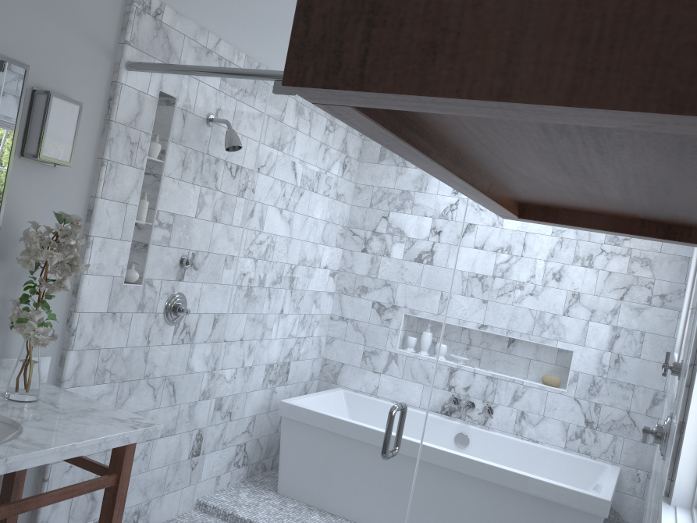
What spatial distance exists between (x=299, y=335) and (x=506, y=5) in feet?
19.5

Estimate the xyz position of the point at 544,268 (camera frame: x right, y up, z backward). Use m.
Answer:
(1.84, -0.07, -6.51)

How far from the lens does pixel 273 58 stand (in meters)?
3.57

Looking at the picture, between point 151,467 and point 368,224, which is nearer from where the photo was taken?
point 151,467

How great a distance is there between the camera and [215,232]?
6020mm

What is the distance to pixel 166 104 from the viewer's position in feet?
21.5

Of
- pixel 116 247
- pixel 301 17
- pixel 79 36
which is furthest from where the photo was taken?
pixel 116 247

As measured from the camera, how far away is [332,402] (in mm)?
5978

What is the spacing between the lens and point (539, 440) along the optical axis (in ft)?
19.0

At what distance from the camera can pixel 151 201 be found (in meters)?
6.03

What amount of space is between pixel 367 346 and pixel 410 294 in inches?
25.7

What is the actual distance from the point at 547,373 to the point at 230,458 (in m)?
2.83

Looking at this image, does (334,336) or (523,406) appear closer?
(523,406)

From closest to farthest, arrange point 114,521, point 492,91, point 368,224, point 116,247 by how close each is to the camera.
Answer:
point 492,91 < point 114,521 < point 116,247 < point 368,224

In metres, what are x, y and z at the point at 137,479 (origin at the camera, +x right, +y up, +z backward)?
(-1.54, -1.60, -5.05)

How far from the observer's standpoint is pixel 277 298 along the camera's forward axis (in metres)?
6.13

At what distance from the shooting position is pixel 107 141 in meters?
2.86

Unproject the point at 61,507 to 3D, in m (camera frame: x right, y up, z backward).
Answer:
(-2.08, -1.79, -5.00)

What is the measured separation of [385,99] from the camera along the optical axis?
16.3 inches

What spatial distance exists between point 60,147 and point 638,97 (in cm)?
258

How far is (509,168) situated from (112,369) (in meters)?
5.05

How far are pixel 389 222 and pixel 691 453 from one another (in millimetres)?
5283

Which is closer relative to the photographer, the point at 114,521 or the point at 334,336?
the point at 114,521
